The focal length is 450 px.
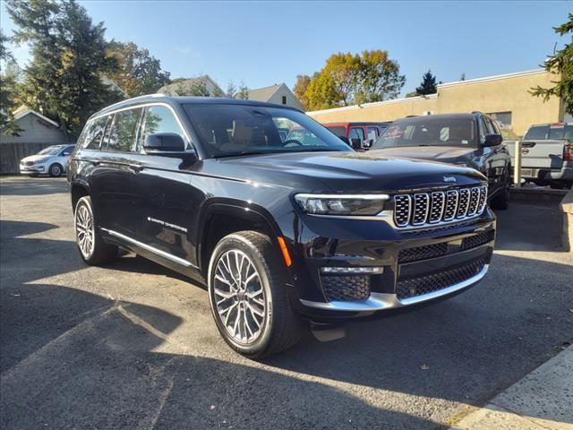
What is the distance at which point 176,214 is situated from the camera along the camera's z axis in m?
3.72

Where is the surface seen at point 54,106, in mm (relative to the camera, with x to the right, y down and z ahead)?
(-16987, -7953, 33062)

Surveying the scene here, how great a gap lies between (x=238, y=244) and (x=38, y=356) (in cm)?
169

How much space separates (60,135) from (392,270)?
123 feet

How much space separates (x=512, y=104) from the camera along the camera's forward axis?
2530cm

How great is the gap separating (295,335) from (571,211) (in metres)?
4.63

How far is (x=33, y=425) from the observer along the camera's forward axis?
246cm

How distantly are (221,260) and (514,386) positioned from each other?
2.06 m

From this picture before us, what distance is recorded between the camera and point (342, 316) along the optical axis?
266 cm

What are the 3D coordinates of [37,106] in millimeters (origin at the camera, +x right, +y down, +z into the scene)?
(-18954, -8269, 34375)

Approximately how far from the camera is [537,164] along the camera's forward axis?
1132 cm

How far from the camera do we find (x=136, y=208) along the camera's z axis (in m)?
4.33

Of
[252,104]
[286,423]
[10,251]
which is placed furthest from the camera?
[10,251]

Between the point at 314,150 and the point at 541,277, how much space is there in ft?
9.68

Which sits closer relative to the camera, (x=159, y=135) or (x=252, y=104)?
(x=159, y=135)

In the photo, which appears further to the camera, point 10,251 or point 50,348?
point 10,251

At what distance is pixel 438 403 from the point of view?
262 cm

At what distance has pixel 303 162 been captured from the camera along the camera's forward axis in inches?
128

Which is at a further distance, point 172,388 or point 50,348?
point 50,348

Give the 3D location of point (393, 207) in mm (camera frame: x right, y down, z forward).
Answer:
(646, -46, 2729)

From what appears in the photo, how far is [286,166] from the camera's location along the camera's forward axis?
10.3 feet

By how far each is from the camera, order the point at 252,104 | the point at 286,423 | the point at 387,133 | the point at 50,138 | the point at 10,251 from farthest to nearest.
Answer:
the point at 50,138, the point at 387,133, the point at 10,251, the point at 252,104, the point at 286,423

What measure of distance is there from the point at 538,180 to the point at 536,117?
50.8 ft
